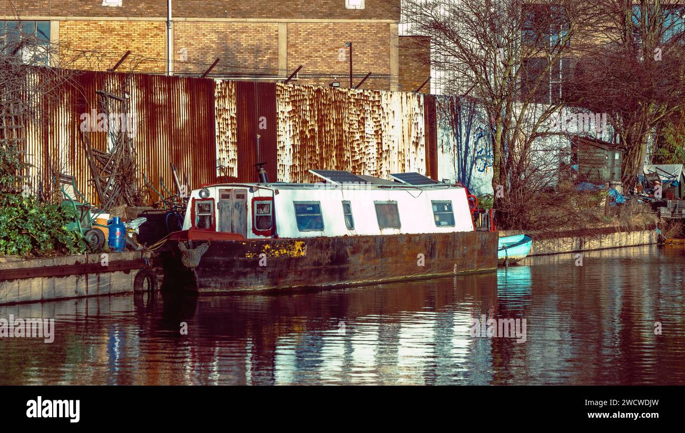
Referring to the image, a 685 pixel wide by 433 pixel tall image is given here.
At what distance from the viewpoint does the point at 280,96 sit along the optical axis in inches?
1115

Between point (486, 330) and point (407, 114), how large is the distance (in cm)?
1656

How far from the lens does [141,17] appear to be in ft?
132

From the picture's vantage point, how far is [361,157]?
30391 mm

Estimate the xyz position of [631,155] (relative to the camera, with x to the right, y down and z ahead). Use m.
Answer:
(12.55, -2.64, 43.06)

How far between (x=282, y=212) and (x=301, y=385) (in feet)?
30.9

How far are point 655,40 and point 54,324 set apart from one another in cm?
3372

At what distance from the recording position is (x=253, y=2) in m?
40.7

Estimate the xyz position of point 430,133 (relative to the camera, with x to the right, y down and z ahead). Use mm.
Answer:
(2915, -2741, 32750)

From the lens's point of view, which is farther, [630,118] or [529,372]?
[630,118]

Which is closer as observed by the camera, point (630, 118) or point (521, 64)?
point (521, 64)

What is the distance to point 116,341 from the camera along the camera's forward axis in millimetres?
14758

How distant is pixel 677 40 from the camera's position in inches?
1693

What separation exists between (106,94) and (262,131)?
202 inches

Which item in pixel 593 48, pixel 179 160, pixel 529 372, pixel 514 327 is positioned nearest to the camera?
pixel 529 372

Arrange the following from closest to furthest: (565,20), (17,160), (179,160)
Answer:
(17,160) → (179,160) → (565,20)

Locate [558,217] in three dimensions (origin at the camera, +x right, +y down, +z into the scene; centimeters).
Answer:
(722, 3, 3309)

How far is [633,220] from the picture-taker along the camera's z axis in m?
37.5

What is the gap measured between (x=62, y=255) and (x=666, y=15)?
3303cm

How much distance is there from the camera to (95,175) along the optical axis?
23812mm

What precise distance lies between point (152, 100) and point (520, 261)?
1188 centimetres

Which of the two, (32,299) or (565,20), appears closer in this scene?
(32,299)
